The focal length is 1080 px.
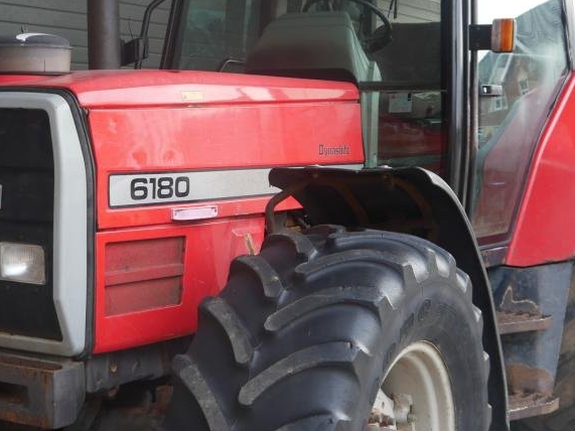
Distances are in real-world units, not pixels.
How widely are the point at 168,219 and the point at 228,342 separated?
573mm

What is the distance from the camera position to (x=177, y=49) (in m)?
3.95

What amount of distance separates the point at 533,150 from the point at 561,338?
2.42 ft

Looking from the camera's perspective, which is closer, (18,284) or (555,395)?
(18,284)

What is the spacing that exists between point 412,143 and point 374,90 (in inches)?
8.7

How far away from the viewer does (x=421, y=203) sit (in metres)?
3.28

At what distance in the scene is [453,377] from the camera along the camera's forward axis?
2.99m

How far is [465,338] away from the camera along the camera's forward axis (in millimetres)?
2993

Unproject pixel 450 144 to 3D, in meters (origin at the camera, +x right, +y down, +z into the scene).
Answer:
(0.53, -0.23, 3.54)

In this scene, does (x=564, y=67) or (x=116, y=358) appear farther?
(x=564, y=67)

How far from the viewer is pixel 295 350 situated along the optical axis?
7.91 feet

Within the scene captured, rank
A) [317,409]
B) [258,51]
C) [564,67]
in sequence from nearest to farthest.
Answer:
[317,409]
[258,51]
[564,67]

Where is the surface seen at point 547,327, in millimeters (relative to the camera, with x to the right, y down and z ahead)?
(941, 407, 3936)

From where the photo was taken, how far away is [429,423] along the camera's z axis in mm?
3029

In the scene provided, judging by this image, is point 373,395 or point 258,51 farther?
point 258,51

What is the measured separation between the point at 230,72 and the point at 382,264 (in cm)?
134

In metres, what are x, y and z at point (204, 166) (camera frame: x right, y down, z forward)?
(-0.23, -0.14, 2.99)

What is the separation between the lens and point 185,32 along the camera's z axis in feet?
13.0

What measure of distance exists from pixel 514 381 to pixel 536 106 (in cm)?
112

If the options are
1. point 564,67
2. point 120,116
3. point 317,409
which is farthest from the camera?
point 564,67

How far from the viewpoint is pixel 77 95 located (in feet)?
8.85

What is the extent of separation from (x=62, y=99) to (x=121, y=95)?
0.17 meters

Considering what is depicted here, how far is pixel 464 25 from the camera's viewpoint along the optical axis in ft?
11.7
